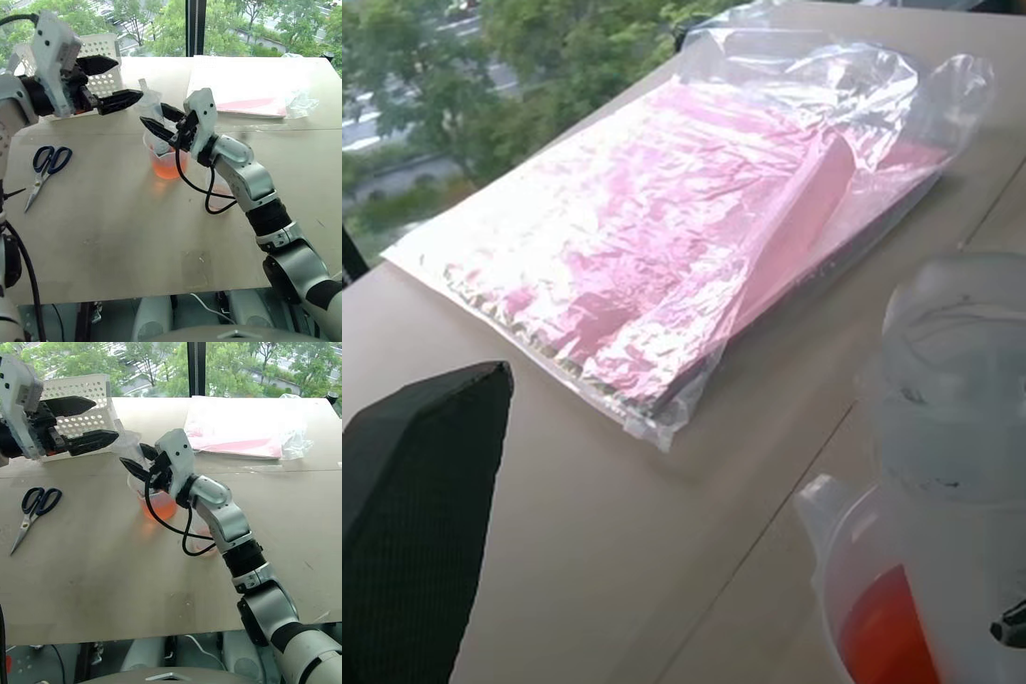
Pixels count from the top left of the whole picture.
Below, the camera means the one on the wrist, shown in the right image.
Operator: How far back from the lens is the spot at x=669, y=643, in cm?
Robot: 29 centimeters
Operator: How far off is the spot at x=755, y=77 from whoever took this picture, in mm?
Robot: 615 millimeters
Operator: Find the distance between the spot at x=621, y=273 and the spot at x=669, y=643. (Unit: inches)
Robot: 9 inches
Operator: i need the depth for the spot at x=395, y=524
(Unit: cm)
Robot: 7 centimeters
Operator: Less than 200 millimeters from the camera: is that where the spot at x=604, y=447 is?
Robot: no
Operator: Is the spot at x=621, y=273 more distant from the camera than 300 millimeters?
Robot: yes
